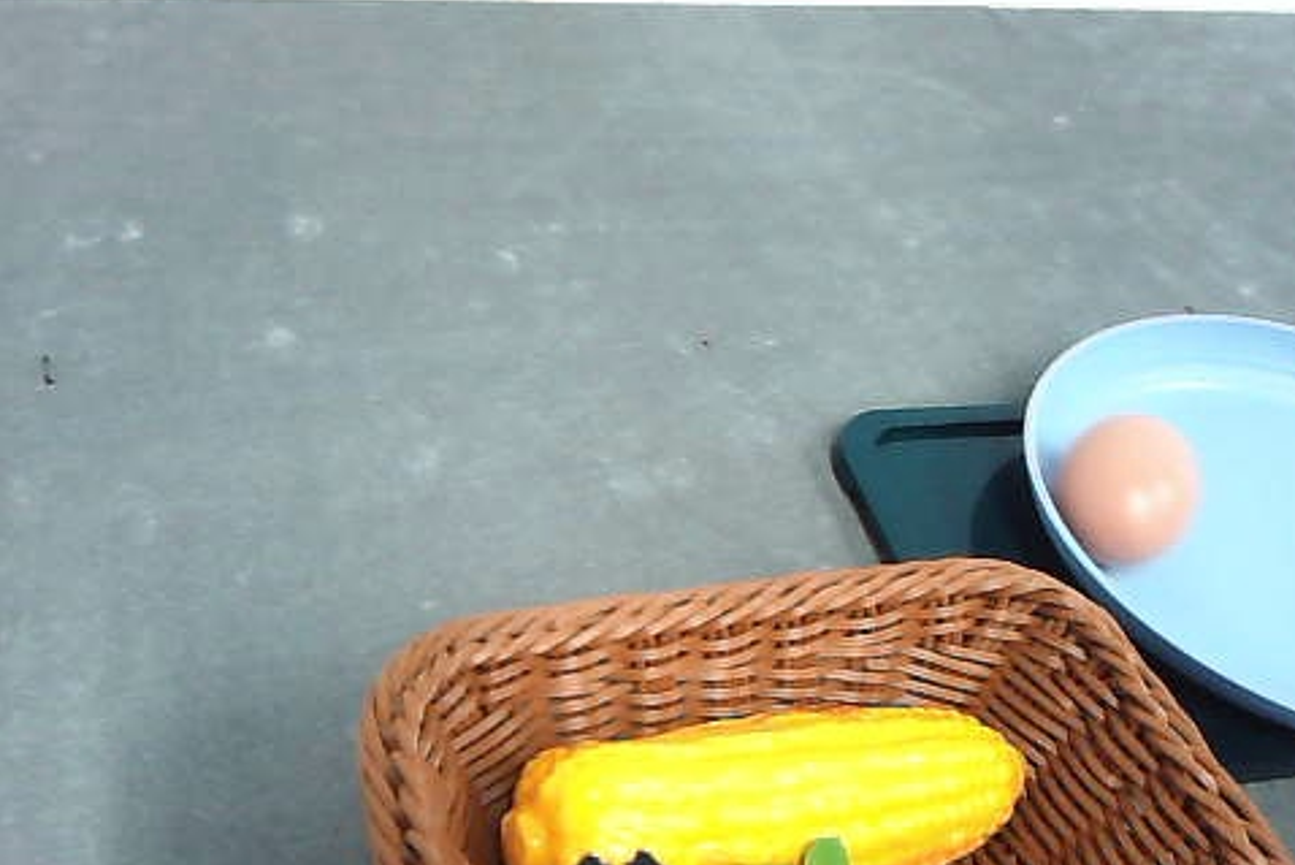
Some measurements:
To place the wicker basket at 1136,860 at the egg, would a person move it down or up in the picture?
up
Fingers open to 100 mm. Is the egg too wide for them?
no
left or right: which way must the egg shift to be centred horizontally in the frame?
left
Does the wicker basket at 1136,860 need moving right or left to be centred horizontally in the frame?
left
